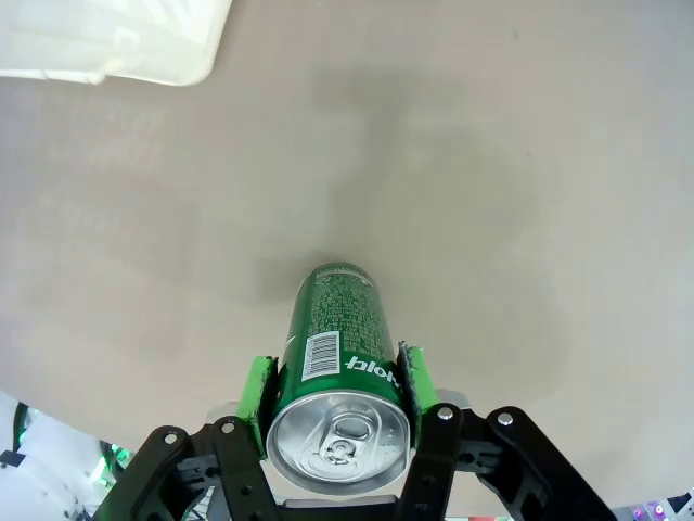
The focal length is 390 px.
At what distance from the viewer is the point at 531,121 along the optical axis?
20.7 centimetres

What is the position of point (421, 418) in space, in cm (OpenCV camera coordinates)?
(2.1, 4.3, 10.5)

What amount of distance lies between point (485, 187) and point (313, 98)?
4.50 inches

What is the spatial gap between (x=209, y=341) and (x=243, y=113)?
0.157 meters

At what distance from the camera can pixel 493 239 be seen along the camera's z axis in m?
0.234

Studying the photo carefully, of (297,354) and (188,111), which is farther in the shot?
(188,111)

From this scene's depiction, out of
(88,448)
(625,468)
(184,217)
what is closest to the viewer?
(184,217)

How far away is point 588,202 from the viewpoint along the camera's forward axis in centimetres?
22.3

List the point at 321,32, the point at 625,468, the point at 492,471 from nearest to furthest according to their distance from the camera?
1. the point at 492,471
2. the point at 321,32
3. the point at 625,468

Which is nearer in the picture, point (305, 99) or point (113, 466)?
point (305, 99)

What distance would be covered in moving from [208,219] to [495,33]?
0.688ft

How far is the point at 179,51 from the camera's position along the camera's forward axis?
158 millimetres

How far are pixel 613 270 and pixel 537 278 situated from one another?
2.67 inches

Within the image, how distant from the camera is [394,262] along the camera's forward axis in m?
0.241

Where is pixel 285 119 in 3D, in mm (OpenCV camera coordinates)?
(-35, -85, 211)

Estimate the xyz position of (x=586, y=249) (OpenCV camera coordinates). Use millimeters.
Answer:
(167, -13, 235)

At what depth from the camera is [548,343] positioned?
0.262 meters

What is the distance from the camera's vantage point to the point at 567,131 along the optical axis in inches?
8.19

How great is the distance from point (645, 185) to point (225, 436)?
296mm

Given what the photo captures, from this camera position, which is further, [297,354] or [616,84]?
[616,84]

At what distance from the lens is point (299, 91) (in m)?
0.205

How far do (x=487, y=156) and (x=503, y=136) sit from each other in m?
0.017

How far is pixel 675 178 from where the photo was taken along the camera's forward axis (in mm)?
213
